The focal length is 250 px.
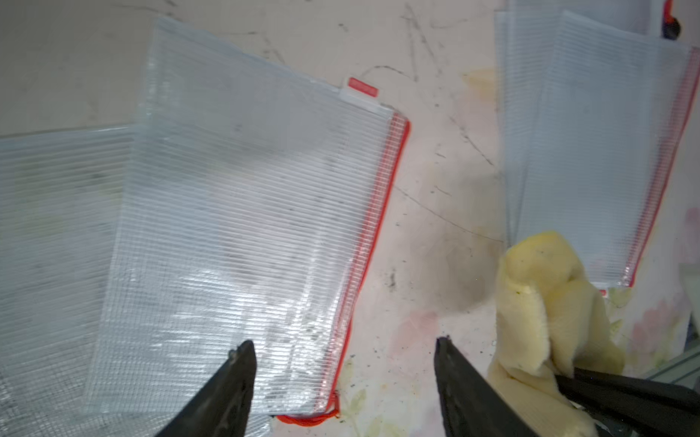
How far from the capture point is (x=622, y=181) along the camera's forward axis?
273 mm

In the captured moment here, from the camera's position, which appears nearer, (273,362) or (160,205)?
(160,205)

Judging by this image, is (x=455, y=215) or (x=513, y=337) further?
(x=455, y=215)

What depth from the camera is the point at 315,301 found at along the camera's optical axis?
0.206 m

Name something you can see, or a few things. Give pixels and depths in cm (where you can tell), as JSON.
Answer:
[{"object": "translucent mesh document bag", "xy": [243, 211]}, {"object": "bunched yellow cloth", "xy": [543, 304], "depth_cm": 15.0}]

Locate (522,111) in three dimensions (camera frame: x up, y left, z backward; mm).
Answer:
(90, -154, -225)

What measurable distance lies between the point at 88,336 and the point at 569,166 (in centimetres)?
41.8

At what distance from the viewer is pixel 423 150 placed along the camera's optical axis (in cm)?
20.7

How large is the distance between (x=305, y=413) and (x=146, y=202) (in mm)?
205

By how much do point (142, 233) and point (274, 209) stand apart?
0.280 feet

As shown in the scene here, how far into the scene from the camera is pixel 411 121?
200 millimetres

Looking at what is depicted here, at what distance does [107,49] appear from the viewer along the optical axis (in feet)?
0.465

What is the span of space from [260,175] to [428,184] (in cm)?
13.6

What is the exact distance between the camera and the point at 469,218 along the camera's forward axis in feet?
0.761

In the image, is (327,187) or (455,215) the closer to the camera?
(327,187)

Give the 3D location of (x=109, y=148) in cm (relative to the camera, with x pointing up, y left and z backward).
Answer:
(4.0, 14.8, -15.0)

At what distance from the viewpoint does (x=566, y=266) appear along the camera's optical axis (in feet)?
0.525

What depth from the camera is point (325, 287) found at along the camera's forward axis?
0.206 m
